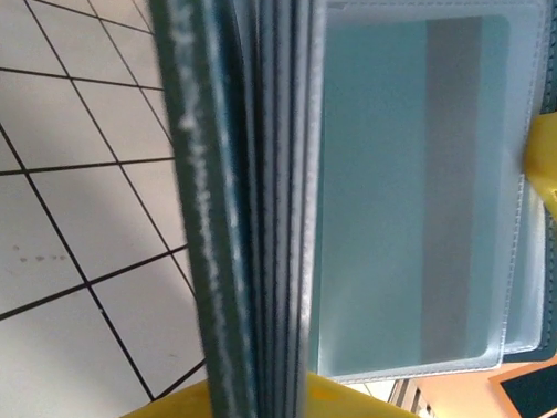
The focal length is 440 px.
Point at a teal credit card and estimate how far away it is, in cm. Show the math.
Location: (414, 254)
Edge pixels: (408, 367), (426, 21)
Size in pixels = sqrt((426 - 408)^2 + (367 - 21)^2) = 346 px
Actual size: about 8.6 cm
Depth = focal length * actual size / size in pixels = 440 * 8.6 / 346 = 10.9 cm
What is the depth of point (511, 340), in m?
0.120
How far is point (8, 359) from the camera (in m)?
0.258
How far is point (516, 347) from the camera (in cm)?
12.1
